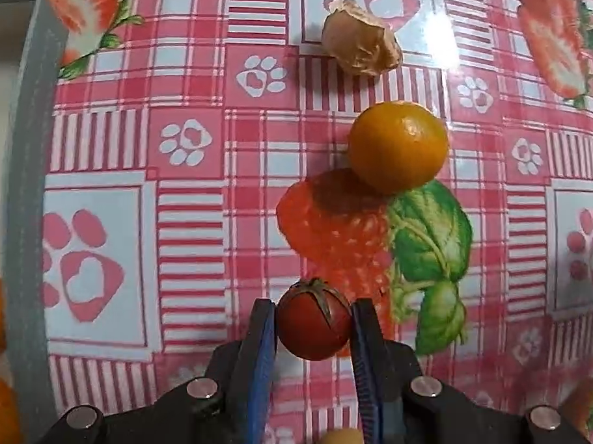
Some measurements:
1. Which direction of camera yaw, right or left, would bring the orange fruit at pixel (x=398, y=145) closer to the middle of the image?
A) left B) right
B
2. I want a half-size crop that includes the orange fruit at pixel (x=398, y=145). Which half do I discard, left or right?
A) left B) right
A
